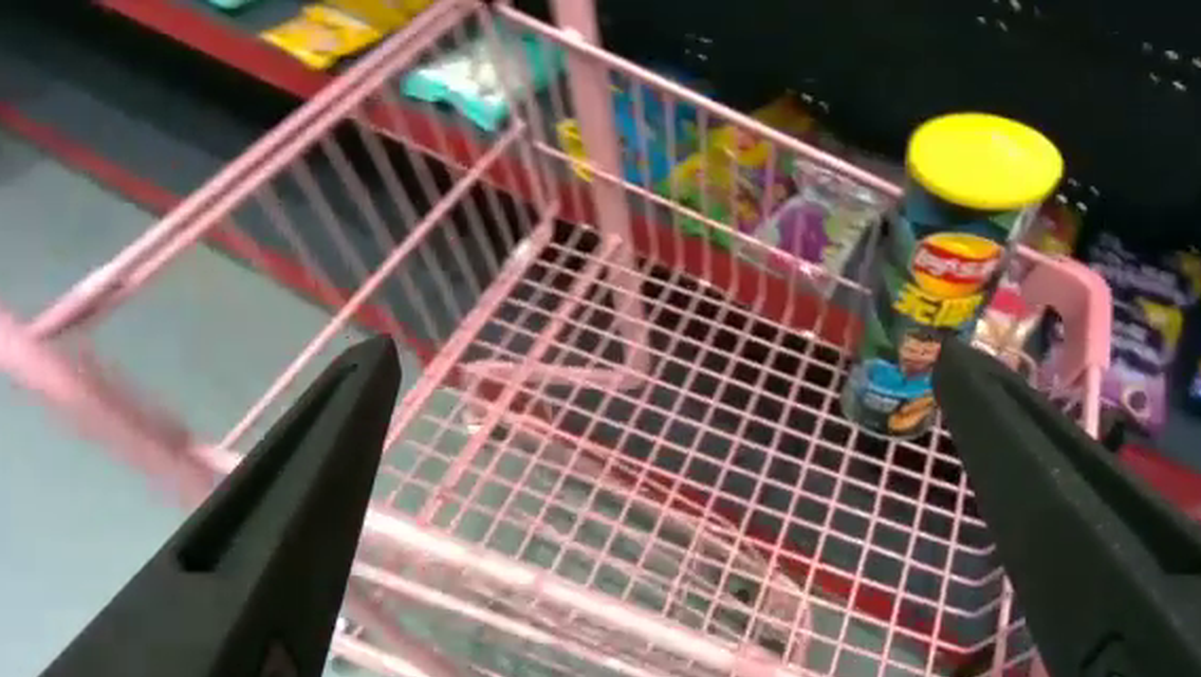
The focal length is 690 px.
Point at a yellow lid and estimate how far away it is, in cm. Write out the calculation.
Position in the image: (984, 159)
Opposite edges: (911, 144), (1058, 181)
Size in the image = √((1058 − 911)² + (181 − 144)²) = 152 px
True size ≈ 7.0 cm
Depth = focal length × true size ÷ size in the image = 690 × 7.0 ÷ 152 = 31.8 cm
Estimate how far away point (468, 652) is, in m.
0.953
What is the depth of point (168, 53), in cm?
152.4
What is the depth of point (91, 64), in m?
1.522
